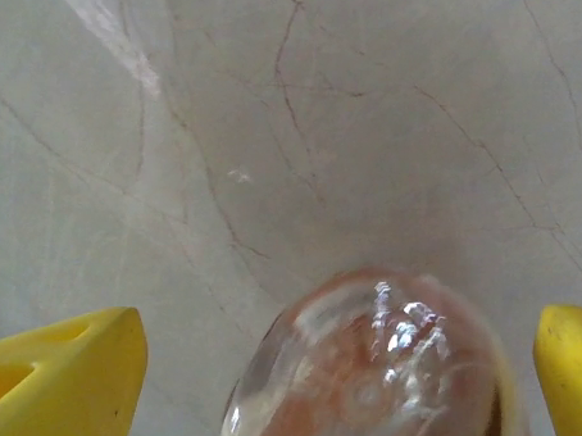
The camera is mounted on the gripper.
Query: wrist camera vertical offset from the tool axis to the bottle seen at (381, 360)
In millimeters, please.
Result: down 7mm
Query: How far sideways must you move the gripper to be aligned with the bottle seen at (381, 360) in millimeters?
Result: right 8mm
